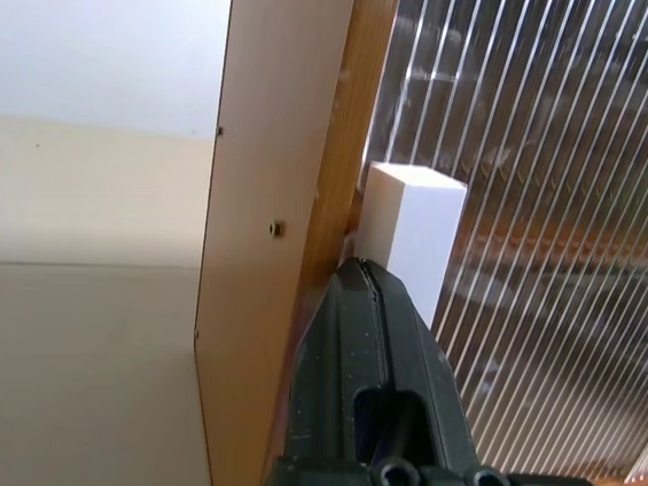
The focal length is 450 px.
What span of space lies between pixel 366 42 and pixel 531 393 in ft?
0.487

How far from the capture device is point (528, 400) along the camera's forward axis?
0.174m

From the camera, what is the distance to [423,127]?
10.8 centimetres

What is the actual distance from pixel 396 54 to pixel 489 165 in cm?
4.2

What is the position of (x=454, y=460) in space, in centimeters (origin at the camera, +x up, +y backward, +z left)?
(-3.0, -6.2, -1.8)

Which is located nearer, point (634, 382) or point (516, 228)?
point (516, 228)

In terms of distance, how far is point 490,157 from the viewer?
0.390ft

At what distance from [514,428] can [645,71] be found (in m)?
0.133

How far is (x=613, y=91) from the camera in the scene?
12.4 centimetres

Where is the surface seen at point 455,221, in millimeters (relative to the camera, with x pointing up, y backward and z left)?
(5, -104, -30)

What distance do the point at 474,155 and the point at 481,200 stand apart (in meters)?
0.014

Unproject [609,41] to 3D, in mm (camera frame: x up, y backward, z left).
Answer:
(54, -117, -76)

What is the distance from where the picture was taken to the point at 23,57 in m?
0.516

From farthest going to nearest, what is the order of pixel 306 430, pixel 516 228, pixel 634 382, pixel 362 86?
pixel 634 382
pixel 516 228
pixel 362 86
pixel 306 430

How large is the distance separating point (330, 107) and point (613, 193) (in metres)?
0.102

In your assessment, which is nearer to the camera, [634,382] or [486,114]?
[486,114]

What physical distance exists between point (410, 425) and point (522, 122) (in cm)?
8.7

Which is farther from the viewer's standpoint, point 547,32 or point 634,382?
point 634,382

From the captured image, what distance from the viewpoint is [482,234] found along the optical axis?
0.128m

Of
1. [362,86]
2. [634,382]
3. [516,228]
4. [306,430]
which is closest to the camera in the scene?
[306,430]

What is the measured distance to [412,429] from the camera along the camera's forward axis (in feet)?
0.221

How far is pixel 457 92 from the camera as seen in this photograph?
10.7 centimetres

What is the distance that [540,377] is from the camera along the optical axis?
17.1 centimetres
